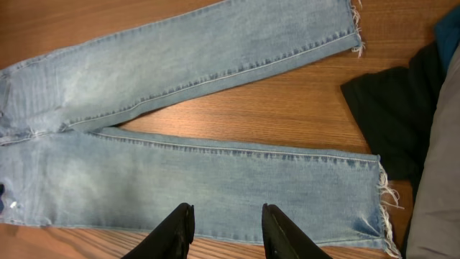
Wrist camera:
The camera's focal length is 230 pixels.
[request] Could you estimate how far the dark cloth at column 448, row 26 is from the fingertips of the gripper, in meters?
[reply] ~0.386 meters
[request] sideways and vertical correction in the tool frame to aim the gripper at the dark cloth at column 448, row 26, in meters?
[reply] 0.281 meters to the right, then 0.067 meters up
